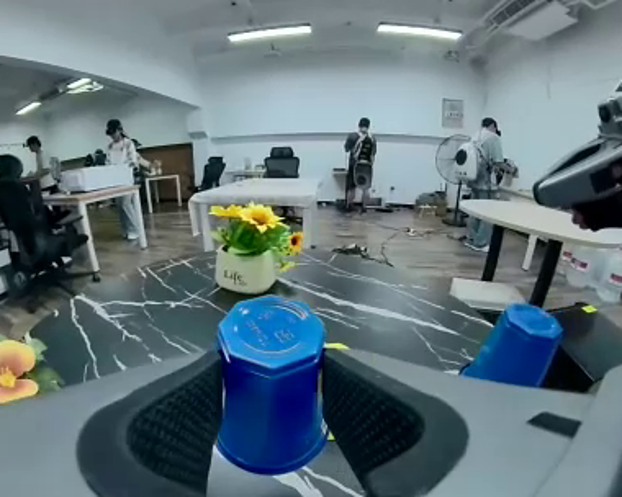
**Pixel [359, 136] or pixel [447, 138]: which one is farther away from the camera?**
pixel [447, 138]

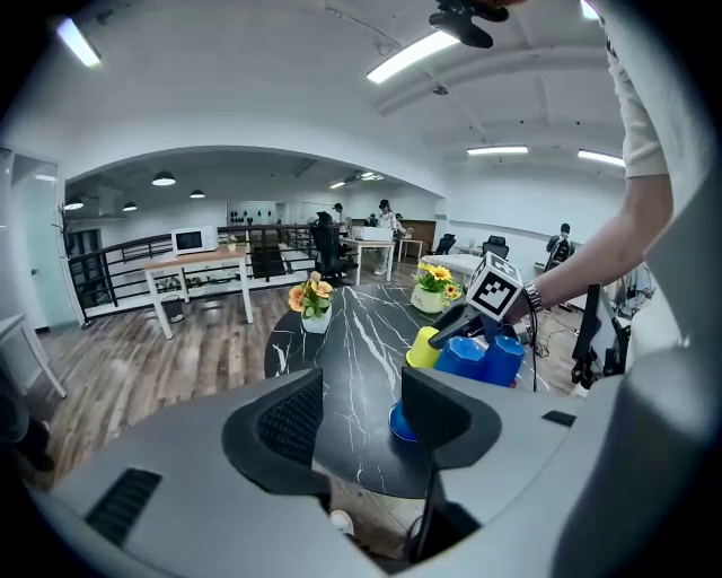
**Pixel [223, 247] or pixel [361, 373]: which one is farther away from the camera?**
pixel [223, 247]

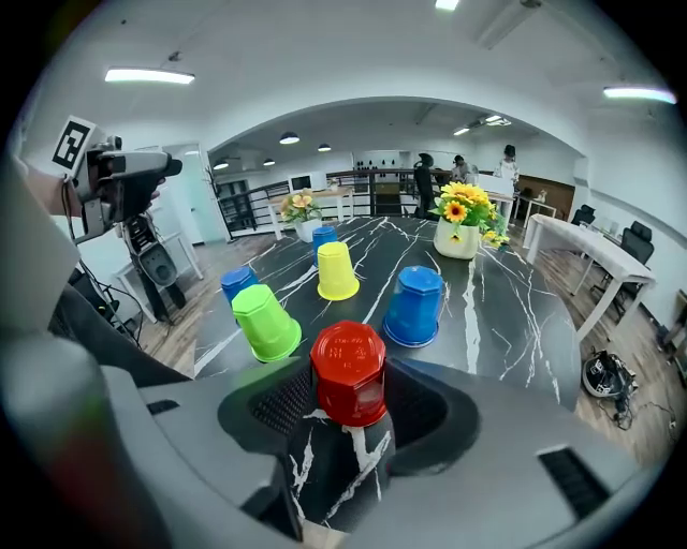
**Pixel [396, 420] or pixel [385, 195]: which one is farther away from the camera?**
pixel [385, 195]

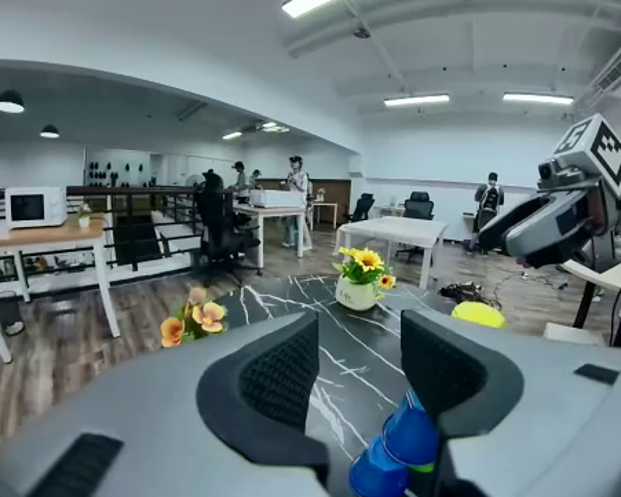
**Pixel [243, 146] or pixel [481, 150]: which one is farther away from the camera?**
pixel [243, 146]

